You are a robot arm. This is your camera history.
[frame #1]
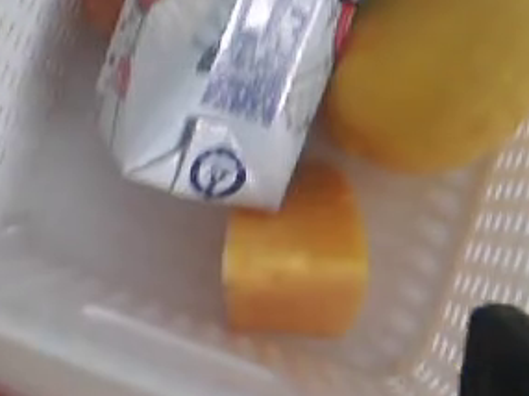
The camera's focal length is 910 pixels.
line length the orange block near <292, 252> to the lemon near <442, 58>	6.0 centimetres
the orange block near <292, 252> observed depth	21.6 centimetres
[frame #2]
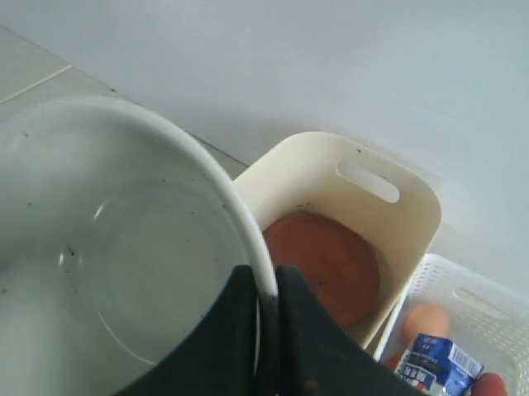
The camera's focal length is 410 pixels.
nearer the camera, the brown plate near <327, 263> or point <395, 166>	point <395, 166>
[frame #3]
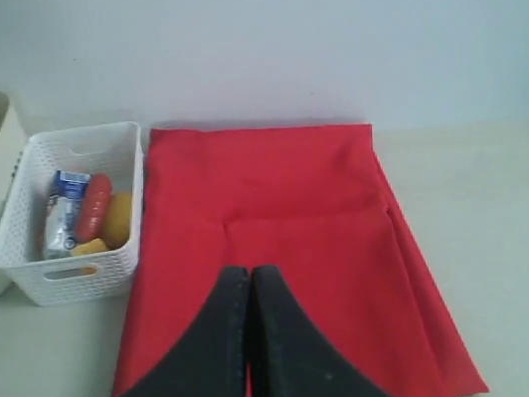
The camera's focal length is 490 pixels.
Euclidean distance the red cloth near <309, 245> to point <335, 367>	50.3 centimetres
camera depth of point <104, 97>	64.6 centimetres
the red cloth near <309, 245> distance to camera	57.8 centimetres
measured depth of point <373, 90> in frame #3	66.3 centimetres
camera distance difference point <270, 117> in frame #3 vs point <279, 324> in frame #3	59.9 centimetres
